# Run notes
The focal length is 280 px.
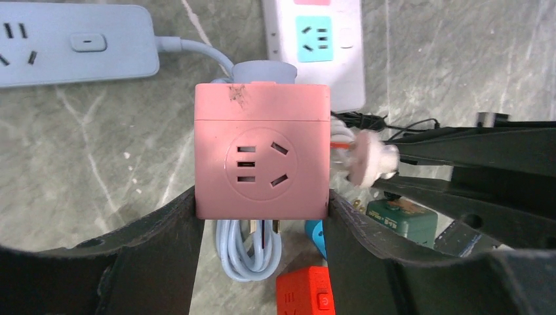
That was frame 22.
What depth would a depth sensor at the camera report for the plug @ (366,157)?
13.7cm.
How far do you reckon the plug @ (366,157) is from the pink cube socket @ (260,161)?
5.3cm.
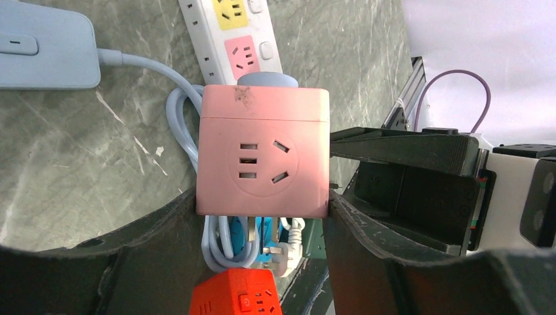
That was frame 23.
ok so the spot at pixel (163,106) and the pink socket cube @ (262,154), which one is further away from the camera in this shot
The spot at pixel (163,106).
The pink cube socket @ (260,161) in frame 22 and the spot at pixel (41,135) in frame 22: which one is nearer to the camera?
The pink cube socket @ (260,161) in frame 22.
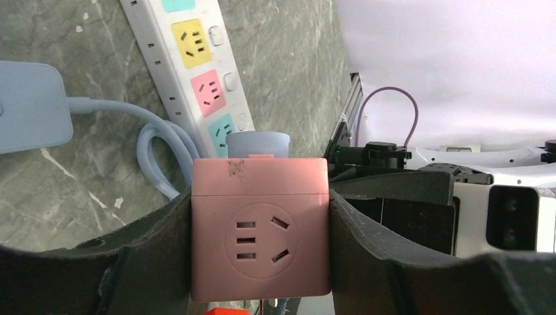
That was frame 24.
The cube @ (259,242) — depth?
11.5cm.
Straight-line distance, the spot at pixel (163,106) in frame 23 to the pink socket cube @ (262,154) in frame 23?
14.9cm.
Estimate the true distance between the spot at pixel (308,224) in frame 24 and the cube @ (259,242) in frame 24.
2.1cm.
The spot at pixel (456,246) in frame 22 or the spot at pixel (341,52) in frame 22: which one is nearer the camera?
The spot at pixel (341,52) in frame 22.
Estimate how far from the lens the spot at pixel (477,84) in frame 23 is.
67.5cm.
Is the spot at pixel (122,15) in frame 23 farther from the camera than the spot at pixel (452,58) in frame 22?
No.
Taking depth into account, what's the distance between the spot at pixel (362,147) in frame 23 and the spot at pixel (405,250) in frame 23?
12.6cm.
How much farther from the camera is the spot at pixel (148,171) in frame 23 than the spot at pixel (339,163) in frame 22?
7.8cm.
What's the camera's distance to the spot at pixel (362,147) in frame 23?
19.1cm.
